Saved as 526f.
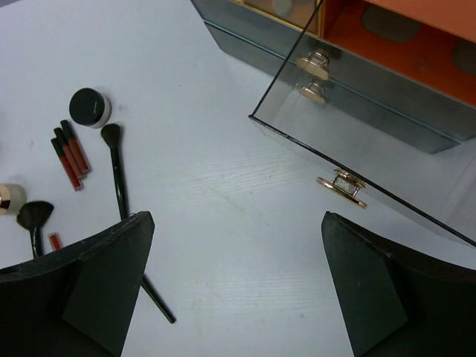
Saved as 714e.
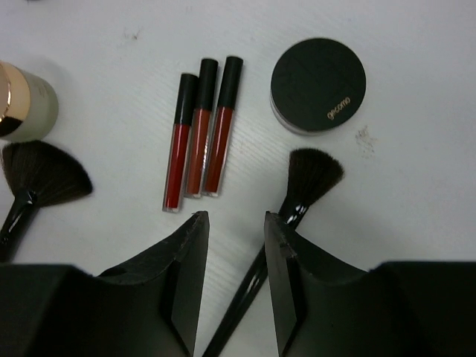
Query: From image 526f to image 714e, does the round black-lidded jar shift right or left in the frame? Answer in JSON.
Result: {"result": "right"}
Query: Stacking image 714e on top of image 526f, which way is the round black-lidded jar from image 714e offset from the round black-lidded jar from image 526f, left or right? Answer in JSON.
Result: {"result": "right"}
